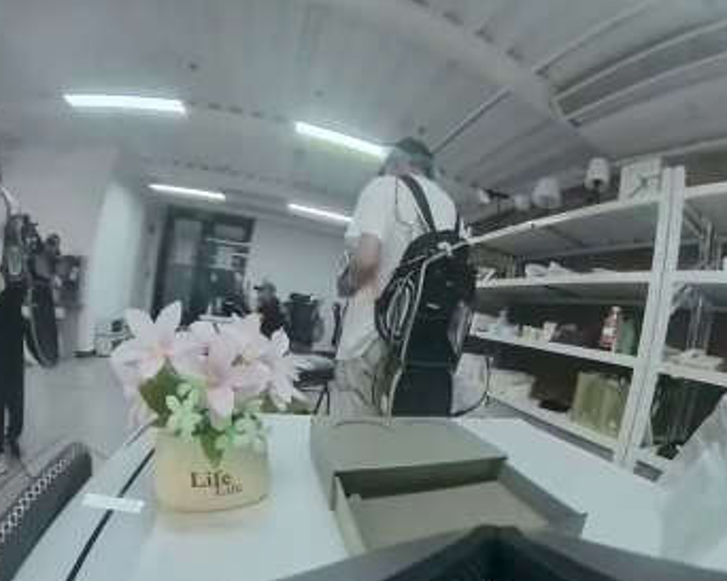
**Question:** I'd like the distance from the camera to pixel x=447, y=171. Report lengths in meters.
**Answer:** 3.711 meters

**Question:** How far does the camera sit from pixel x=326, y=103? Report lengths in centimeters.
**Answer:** 302.8 centimeters

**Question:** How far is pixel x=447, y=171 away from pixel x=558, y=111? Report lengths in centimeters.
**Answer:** 183.6 centimeters

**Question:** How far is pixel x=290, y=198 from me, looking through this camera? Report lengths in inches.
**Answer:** 200.5 inches

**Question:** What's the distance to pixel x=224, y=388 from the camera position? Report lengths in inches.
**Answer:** 10.2 inches

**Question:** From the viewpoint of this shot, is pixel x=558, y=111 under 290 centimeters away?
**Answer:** yes

